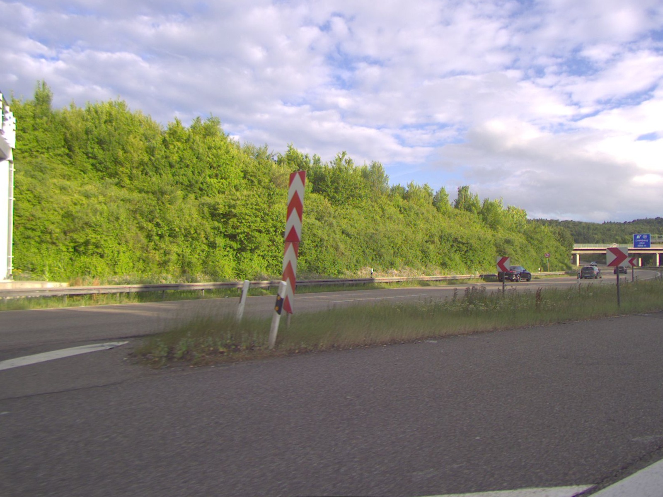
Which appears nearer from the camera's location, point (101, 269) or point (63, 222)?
point (101, 269)

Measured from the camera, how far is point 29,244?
21.6m

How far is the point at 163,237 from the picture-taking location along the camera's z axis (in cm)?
2565

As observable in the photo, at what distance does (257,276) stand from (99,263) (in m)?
9.04

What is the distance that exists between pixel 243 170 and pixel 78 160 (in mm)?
13705

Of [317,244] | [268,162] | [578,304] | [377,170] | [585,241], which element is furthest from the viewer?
[377,170]

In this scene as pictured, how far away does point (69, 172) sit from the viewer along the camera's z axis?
30223mm

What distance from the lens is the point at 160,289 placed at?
22.1 metres

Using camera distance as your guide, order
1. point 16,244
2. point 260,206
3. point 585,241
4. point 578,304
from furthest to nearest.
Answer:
point 260,206, point 16,244, point 585,241, point 578,304

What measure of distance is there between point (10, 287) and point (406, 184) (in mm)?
53040

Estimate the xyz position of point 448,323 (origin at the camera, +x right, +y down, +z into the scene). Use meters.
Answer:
(2.24, 1.39, 7.77)

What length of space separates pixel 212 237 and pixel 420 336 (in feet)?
74.5

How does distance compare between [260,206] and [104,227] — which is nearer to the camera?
[104,227]

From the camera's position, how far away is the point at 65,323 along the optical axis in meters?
9.17

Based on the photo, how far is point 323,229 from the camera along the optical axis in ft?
113

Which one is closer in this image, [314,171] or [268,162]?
[268,162]

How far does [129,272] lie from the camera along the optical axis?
23.4 meters

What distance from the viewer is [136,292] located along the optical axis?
2019 cm

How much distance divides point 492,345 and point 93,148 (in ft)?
113

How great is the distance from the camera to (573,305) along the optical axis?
1025cm

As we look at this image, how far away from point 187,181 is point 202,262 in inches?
380

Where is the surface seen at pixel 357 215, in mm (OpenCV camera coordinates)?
(2783, -3342, 42472)

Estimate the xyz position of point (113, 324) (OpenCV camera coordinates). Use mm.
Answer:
(-4666, 1571, 8816)
